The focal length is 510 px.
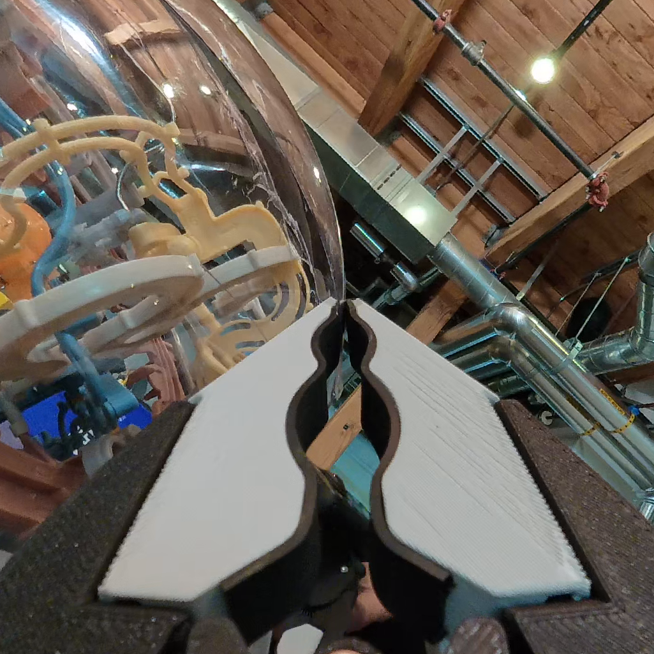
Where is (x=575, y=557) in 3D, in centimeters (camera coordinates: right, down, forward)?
(3.3, 3.1, 6.5)

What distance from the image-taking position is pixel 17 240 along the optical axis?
124mm

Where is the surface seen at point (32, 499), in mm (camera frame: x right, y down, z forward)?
(-67, 40, 118)

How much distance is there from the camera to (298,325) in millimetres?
119

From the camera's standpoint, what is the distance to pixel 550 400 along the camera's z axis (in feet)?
10.13

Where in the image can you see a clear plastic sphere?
(14, 139)

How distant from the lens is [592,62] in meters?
2.57

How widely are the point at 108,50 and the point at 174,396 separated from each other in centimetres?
9.4

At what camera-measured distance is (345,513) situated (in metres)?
0.33

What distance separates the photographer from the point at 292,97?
3061mm

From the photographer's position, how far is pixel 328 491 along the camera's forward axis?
30.6 centimetres

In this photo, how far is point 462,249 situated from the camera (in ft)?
10.34
